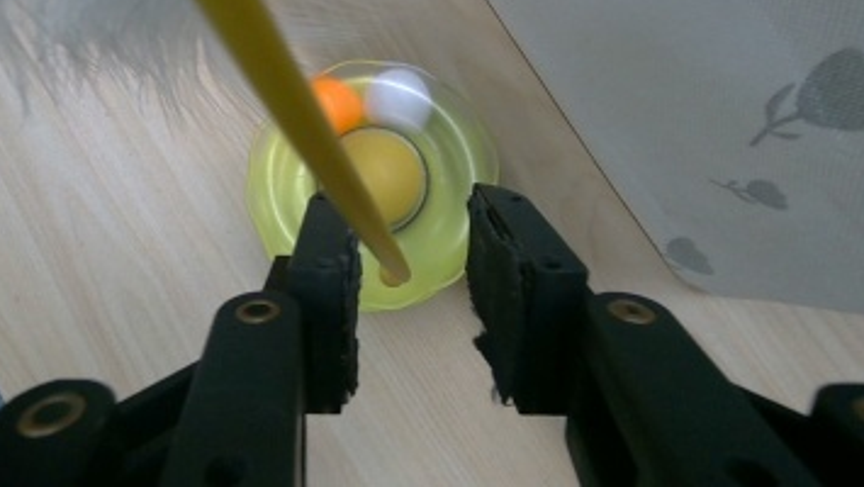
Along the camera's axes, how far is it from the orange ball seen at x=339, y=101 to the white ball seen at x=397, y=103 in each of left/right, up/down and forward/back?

Right by 2.0 cm, down by 0.1 cm, back by 0.1 cm

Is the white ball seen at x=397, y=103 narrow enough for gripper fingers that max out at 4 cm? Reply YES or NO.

YES

